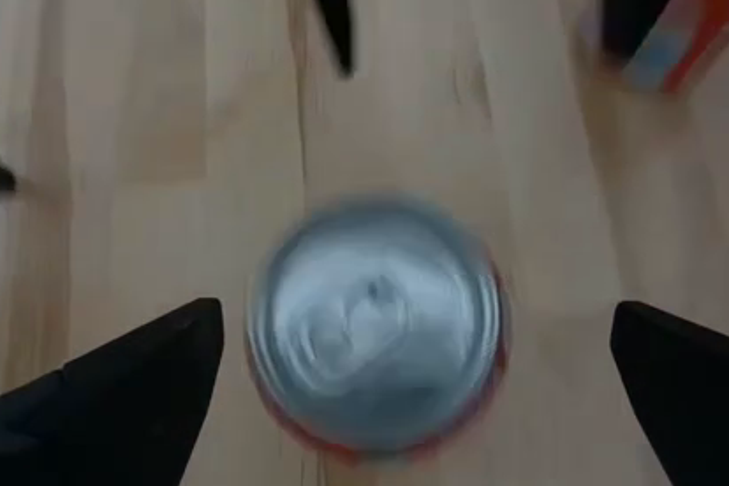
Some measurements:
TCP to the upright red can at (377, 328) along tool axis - 0.4 in
